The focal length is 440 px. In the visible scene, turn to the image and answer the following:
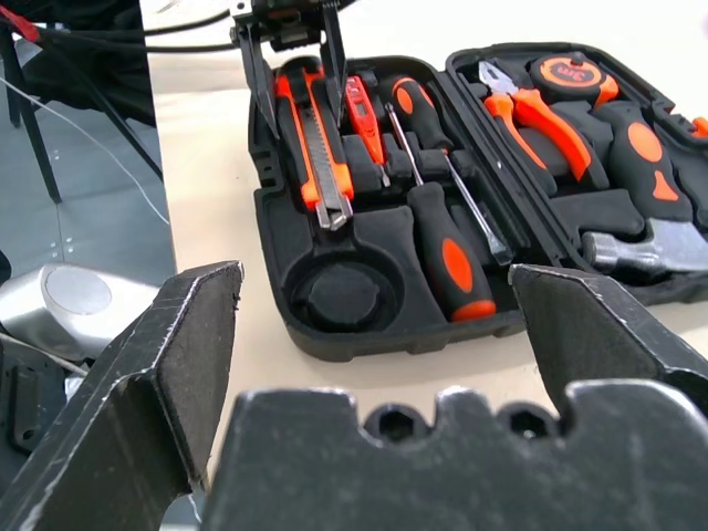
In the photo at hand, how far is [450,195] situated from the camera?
0.864 feet

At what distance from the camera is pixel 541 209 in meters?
0.240

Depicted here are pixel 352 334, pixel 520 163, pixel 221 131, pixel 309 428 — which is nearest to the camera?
pixel 309 428

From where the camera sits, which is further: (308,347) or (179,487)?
(308,347)

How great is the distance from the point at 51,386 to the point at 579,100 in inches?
16.78

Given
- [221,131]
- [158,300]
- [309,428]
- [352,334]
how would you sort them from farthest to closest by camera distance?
[221,131]
[352,334]
[158,300]
[309,428]

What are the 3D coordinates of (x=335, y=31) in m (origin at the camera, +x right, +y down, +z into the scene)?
(-0.009, -0.141, 0.268)

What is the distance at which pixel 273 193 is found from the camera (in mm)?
240

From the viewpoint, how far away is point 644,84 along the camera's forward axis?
12.48 inches

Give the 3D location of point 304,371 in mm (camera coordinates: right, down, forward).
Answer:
(-21, 52, 210)

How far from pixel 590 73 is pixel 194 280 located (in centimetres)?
36.0

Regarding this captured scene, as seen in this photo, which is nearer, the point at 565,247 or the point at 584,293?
the point at 584,293

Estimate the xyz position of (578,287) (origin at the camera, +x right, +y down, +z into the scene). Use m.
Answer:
(0.039, 0.004, 0.076)

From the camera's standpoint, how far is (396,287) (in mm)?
214

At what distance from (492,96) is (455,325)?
0.636ft

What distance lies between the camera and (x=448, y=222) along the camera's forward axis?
9.13 inches

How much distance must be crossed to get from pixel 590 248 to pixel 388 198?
0.368 ft

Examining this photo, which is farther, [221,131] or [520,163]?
[221,131]

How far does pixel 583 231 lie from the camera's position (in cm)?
23.9

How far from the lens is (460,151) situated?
0.276m

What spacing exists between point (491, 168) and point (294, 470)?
0.811 feet

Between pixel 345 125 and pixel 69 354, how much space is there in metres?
0.291

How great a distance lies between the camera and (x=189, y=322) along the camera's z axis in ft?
0.225
